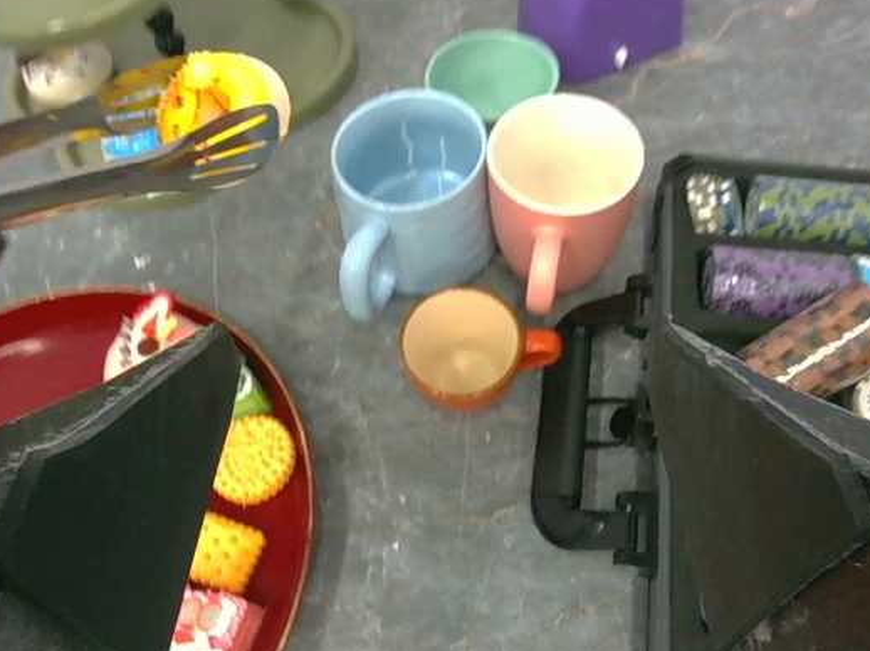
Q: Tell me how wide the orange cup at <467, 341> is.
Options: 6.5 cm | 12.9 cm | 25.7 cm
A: 6.5 cm
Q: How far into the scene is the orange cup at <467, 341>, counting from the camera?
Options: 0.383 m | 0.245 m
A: 0.383 m
